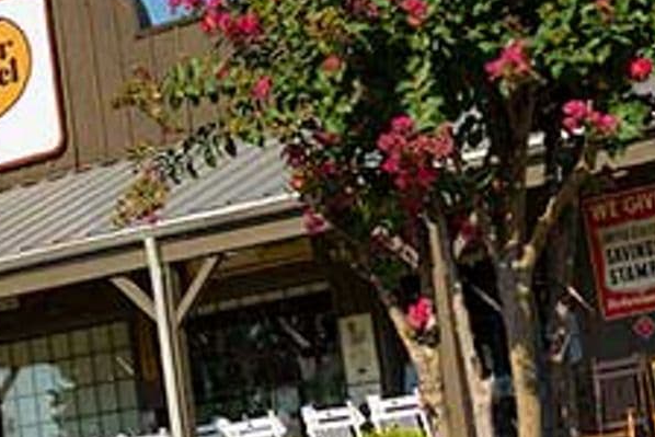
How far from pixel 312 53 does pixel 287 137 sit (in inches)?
13.9

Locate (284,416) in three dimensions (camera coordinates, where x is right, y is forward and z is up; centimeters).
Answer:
(-44, 1773, -202)

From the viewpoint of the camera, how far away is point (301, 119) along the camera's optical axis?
222 inches

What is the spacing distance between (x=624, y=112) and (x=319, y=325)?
12.7 m

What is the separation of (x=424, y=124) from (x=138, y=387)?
14.3 m

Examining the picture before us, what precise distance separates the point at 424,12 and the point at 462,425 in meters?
9.36

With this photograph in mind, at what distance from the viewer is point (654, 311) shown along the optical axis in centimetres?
1583

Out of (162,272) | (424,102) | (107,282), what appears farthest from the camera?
(107,282)

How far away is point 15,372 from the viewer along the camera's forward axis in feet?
66.5

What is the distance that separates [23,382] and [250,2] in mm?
15051

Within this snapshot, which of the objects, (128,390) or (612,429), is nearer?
(612,429)

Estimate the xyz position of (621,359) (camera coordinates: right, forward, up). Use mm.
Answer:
(2636, 15896, -1272)

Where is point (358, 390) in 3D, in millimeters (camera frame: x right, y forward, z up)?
(315, 17711, -1743)

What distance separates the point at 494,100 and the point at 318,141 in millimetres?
608

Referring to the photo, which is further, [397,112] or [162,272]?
[162,272]

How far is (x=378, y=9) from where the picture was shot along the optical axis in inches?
210

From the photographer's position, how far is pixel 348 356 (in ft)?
58.3

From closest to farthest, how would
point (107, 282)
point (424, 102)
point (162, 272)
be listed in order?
point (424, 102) → point (162, 272) → point (107, 282)

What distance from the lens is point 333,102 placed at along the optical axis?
547cm

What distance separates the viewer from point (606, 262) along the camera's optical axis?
1599 cm

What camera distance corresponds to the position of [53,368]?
1989 cm

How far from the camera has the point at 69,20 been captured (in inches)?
805

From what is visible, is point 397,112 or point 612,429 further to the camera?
point 612,429
